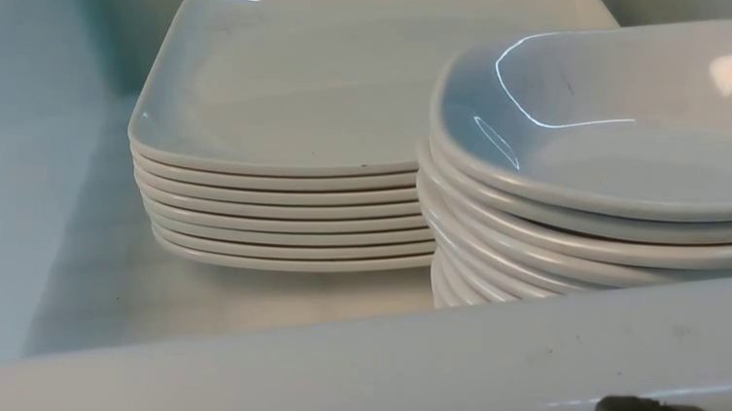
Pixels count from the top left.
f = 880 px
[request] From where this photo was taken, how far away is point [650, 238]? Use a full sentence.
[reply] The range from the camera to point [650, 238] is 20.7 cm.
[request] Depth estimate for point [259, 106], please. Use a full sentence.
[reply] Along the camera's viewing axis, point [259, 106] is 43.2 cm out.
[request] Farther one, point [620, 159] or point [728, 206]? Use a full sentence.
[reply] Between point [620, 159] and point [728, 206], the one lying at greater depth is point [620, 159].
